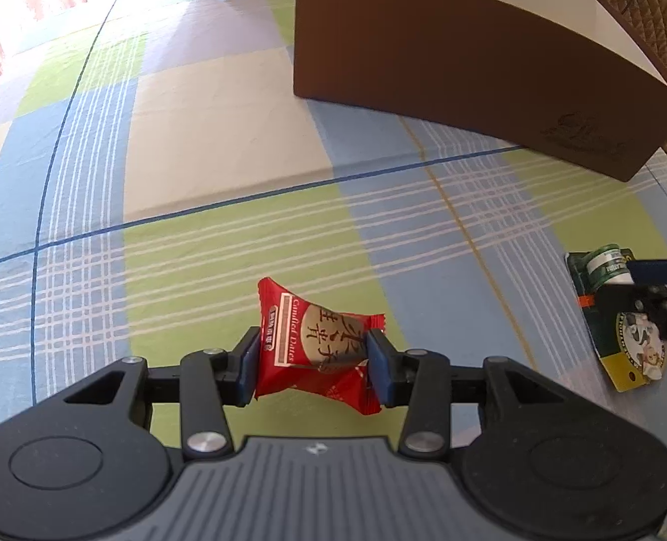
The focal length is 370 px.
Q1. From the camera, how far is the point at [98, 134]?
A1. It's about 24.6 cm away.

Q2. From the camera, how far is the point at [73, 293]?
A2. It's about 19.0 cm away.

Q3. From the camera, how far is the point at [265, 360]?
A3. It's about 13.1 cm away.

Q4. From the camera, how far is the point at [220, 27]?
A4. It's about 32.8 cm away.

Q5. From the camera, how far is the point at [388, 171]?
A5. It's about 25.5 cm away.

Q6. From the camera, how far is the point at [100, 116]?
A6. It's about 25.6 cm away.

